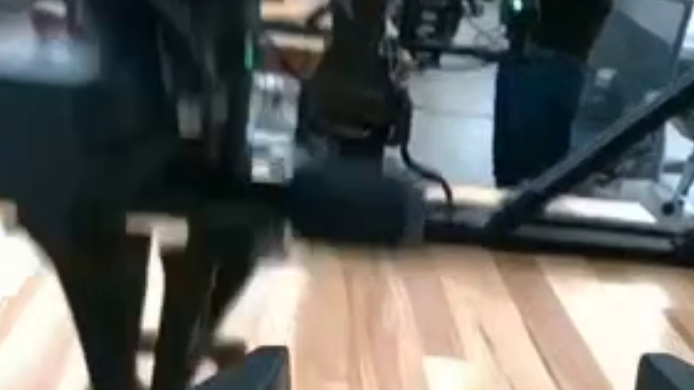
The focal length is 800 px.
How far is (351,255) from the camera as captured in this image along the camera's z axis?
702mm

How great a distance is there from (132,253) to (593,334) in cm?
42.4

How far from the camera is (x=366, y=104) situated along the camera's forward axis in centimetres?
68.8

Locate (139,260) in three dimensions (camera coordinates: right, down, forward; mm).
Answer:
(-76, 25, 300)

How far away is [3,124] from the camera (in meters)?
0.225

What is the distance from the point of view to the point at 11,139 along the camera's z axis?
227mm

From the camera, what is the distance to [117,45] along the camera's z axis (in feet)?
0.758

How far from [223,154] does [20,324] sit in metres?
0.332

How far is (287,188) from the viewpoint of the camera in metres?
0.260

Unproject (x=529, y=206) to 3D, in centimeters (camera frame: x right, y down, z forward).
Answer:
(17.1, 1.1, 73.8)

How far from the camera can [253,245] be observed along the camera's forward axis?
267 mm

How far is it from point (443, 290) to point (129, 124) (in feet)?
1.522

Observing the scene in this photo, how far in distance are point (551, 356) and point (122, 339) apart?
36.8 centimetres

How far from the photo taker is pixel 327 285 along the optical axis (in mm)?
641

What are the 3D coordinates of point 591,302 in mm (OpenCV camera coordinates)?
(209, 92, 663)

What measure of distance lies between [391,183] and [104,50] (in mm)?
93

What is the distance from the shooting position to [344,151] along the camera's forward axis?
72.1 centimetres
